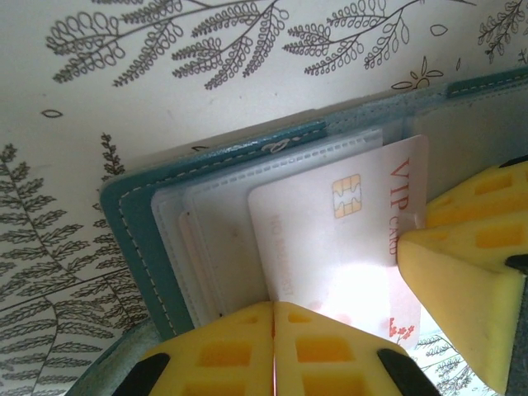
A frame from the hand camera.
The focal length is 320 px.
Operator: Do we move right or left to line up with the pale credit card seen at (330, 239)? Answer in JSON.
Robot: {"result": "right"}
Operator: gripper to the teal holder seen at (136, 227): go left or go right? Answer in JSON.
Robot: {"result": "left"}
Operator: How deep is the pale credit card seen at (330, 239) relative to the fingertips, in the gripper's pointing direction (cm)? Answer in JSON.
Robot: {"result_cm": 0.7}
